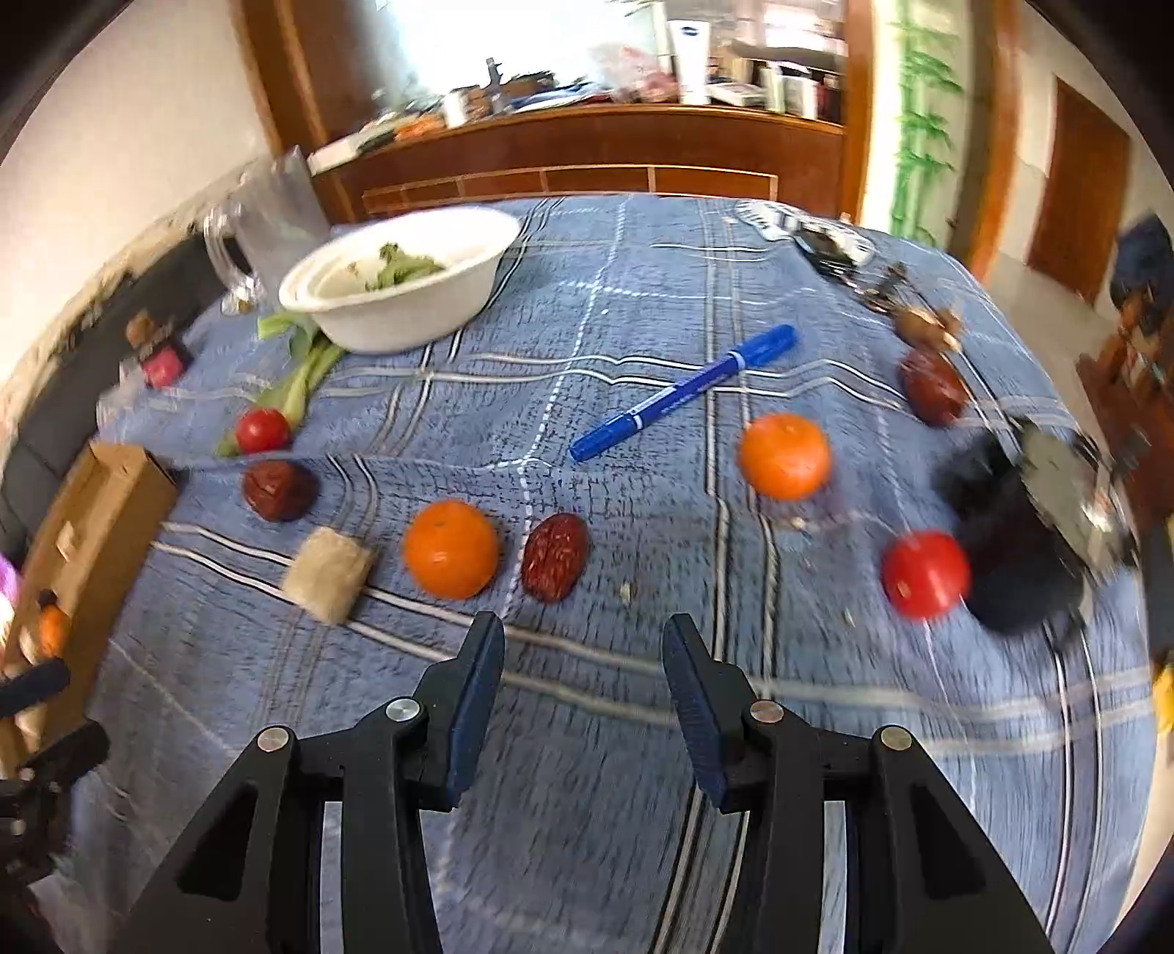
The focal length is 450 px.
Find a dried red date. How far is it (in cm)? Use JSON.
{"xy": [556, 548], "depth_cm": 14.2}
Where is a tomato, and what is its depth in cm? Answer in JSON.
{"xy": [927, 568], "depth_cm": 10.7}
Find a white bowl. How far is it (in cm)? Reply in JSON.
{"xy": [405, 316], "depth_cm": 21.0}
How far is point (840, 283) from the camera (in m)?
0.238
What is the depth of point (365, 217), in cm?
92.9
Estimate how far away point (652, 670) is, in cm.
12.7
